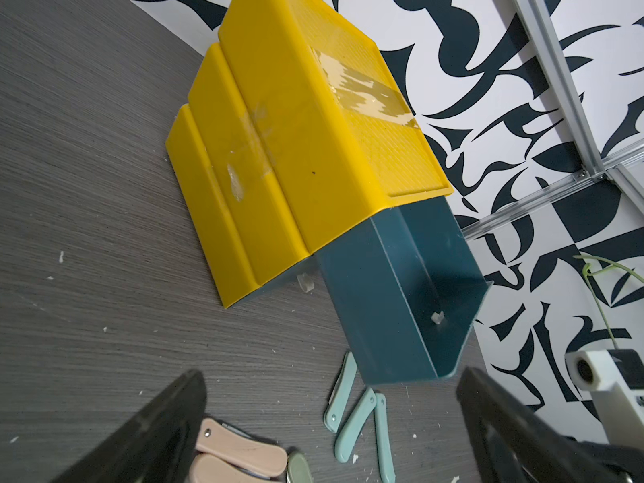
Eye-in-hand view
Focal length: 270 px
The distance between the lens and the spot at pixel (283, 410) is 306mm.
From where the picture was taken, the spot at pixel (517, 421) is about 69mm away.
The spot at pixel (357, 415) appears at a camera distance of 362mm.
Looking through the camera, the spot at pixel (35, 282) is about 216mm away.
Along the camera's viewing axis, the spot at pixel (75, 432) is 200mm out.
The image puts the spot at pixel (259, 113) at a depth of 217mm.
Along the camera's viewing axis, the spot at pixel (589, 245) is 676mm out.
